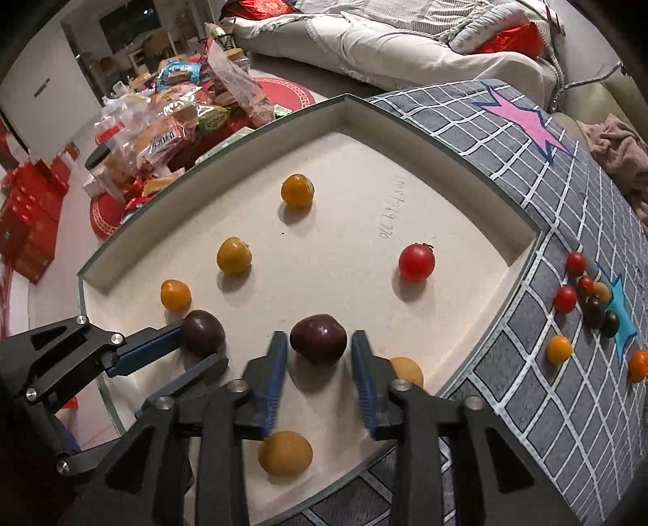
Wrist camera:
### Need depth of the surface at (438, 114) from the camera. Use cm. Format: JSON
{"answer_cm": 22.5}

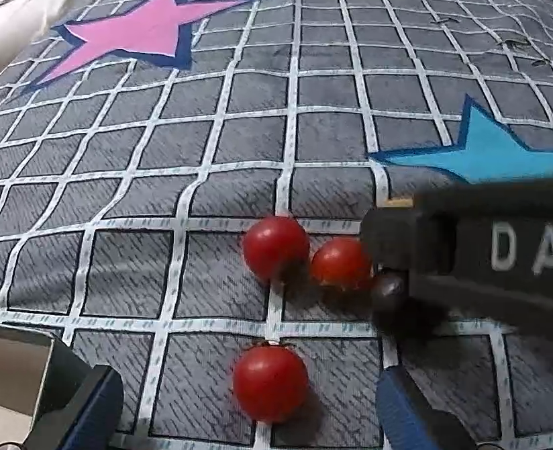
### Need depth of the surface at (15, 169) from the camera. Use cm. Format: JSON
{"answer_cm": 21.0}

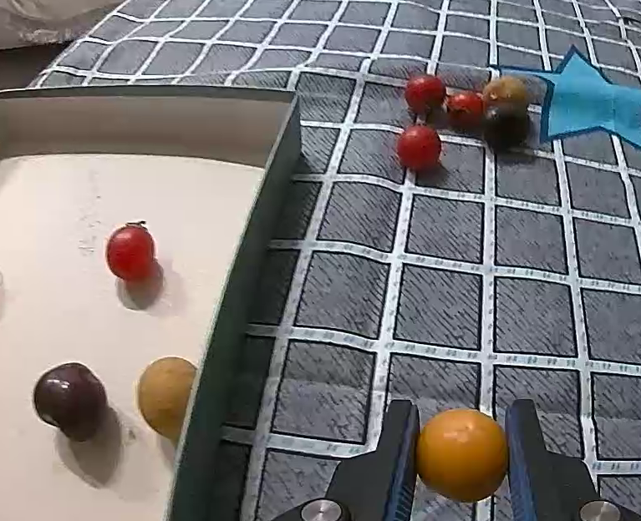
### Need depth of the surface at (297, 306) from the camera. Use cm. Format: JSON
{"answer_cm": 20.4}

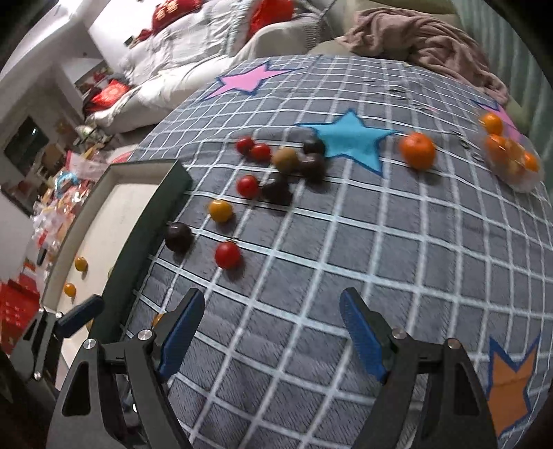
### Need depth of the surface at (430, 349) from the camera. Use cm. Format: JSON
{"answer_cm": 5.9}

